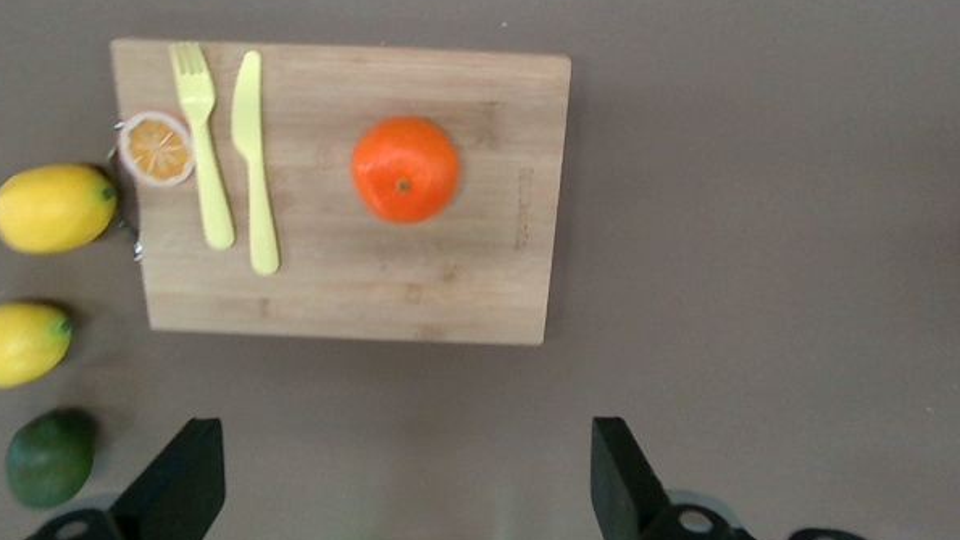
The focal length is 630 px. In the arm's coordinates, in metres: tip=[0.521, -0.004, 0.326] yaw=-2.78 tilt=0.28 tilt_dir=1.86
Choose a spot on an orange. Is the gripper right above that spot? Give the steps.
Orange: pixel (405, 163)
Spot straight below the gripper: (440, 134)
Offset right in the picture ~ -0.023 m
Offset up in the picture ~ -0.013 m
Picture right, in the arm's axes = (cos(yaw), sin(yaw)) = (cos(-2.78), sin(-2.78)) = (-0.935, -0.354)
Picture up, in the arm's axes = (-sin(yaw), cos(yaw)) = (0.354, -0.935)
Move = offset right * picture right + offset up * picture up = -0.023 * (-0.935, -0.354) + (-0.013) * (0.354, -0.935) = (0.017, 0.020) m
Goal = tip + move = (0.521, -0.004) + (0.017, 0.020) = (0.538, 0.016) m
Distance to move = sqrt(0.017**2 + 0.020**2) = 0.026 m
Lined up (within 0.02 m)? 0.026 >= 0.02, so no
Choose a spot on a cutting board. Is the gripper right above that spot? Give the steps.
Cutting board: pixel (463, 276)
Spot straight below the gripper: (440, 134)
Offset right in the picture ~ 0.014 m
Offset up in the picture ~ -0.126 m
Picture right, in the arm's axes = (cos(yaw), sin(yaw)) = (cos(-2.78), sin(-2.78)) = (-0.935, -0.354)
Picture up, in the arm's axes = (-sin(yaw), cos(yaw)) = (0.354, -0.935)
Move = offset right * picture right + offset up * picture up = 0.014 * (-0.935, -0.354) + (-0.126) * (0.354, -0.935) = (-0.058, 0.113) m
Goal = tip + move = (0.521, -0.004) + (-0.058, 0.113) = (0.463, 0.109) m
Distance to move = sqrt((-0.058)**2 + 0.113**2) = 0.127 m
Lined up (within 0.02 m)? 0.127 >= 0.02, so no
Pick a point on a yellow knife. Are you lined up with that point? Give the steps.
Yellow knife: pixel (247, 139)
Spot straight below the gripper: (440, 134)
Offset right in the picture ~ -0.145 m
Offset up in the picture ~ -0.007 m
Picture right, in the arm's axes = (cos(yaw), sin(yaw)) = (cos(-2.78), sin(-2.78)) = (-0.935, -0.354)
Picture up, in the arm's axes = (-sin(yaw), cos(yaw)) = (0.354, -0.935)
Move = offset right * picture right + offset up * picture up = -0.145 * (-0.935, -0.354) + (-0.007) * (0.354, -0.935) = (0.133, 0.058) m
Goal = tip + move = (0.521, -0.004) + (0.133, 0.058) = (0.654, 0.054) m
Distance to move = sqrt(0.133**2 + 0.058**2) = 0.145 m
Lined up (within 0.02 m)? 0.145 >= 0.02, so no
